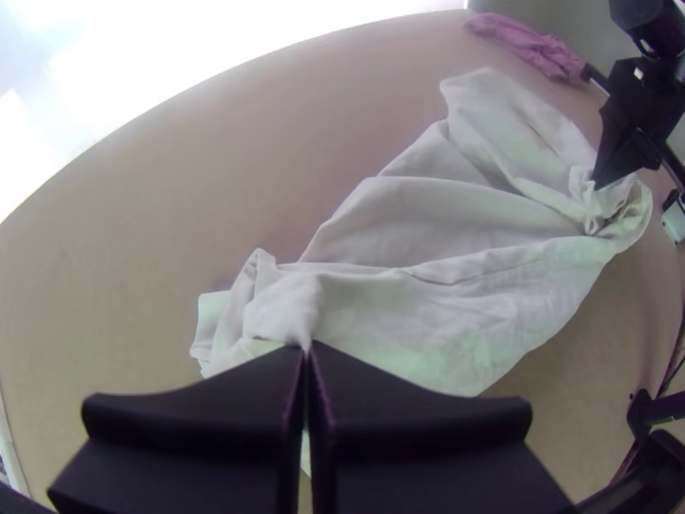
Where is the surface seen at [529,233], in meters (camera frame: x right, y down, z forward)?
(0.176, -0.022, 0.272)

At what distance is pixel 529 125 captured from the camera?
337mm

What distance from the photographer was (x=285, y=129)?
1.232 feet

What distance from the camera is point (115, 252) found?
0.963 feet

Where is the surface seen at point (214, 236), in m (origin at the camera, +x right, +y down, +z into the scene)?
(-0.124, -0.020, 0.303)

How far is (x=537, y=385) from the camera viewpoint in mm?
238

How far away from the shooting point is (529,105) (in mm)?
366

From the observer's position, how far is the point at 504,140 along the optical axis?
12.36 inches

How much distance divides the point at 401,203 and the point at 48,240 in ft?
1.429

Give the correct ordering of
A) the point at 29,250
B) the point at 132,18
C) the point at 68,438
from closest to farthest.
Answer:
the point at 68,438 < the point at 29,250 < the point at 132,18

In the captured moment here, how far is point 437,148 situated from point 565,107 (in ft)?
1.188

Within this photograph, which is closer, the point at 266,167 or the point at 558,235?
the point at 558,235

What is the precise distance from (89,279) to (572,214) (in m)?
0.506

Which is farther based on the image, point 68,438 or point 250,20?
point 250,20

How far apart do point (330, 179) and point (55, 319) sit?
1.135 feet

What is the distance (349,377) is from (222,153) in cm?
35.6

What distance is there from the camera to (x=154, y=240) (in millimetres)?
301

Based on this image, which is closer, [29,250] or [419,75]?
[29,250]

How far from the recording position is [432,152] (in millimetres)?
317

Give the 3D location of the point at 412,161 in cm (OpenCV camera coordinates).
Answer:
(7.1, -9.5, 31.3)

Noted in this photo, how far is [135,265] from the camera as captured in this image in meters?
0.287

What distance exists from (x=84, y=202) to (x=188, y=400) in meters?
0.433

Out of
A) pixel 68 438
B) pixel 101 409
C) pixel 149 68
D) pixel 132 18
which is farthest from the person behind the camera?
pixel 149 68
